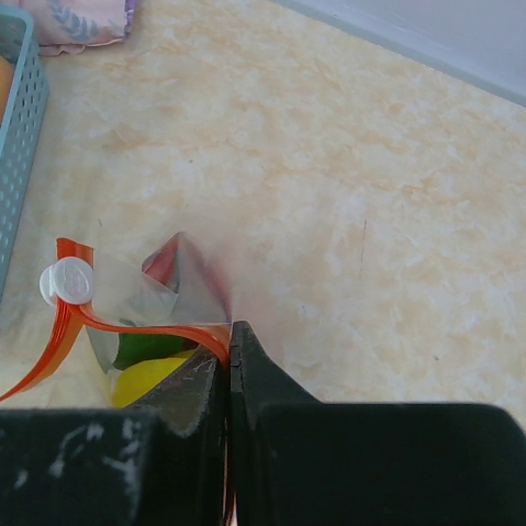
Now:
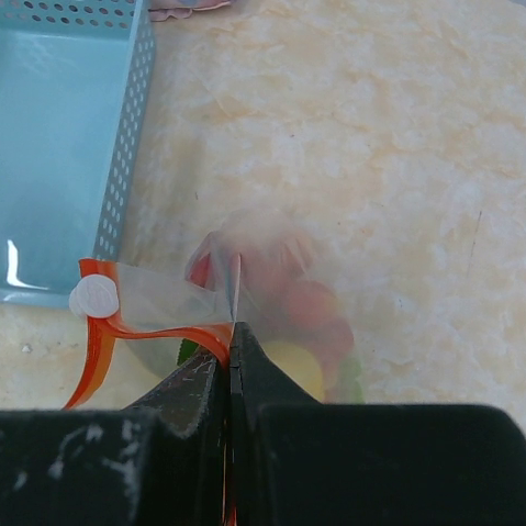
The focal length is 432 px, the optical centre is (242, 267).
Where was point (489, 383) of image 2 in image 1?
[388, 374]
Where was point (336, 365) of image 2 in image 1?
hidden
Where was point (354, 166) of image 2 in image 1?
[250, 186]
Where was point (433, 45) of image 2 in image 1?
[311, 78]
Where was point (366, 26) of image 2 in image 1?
[251, 62]
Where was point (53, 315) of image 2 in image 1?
out of view
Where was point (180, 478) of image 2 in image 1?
on the gripper
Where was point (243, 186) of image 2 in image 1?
[146, 210]
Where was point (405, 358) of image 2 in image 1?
[313, 360]
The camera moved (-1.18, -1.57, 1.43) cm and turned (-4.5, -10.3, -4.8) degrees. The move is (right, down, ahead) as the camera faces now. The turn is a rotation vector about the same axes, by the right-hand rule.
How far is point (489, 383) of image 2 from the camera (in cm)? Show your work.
Same point in image 1: (388, 374)
Lens distortion: small
Without the rotation = (388, 374) rotated by (4.5, 10.3, 4.8) degrees = (468, 361)
Shift in y = 361 − 383 = -22 px
Pixels from centre = 361 − 267 = 94 px
Depth = (focal length × move down − pixels from centre × move ahead) ÷ shift = (432 × (-1.57) − 94 × 1.43) ÷ (-22) = (-678.24 − 134.42) ÷ (-22) = -812.66 ÷ (-22) = 36.9 cm
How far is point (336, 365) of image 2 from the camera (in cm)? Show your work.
Same point in image 1: hidden, so can't triangulate
Estimated depth ≈ 37.3 cm
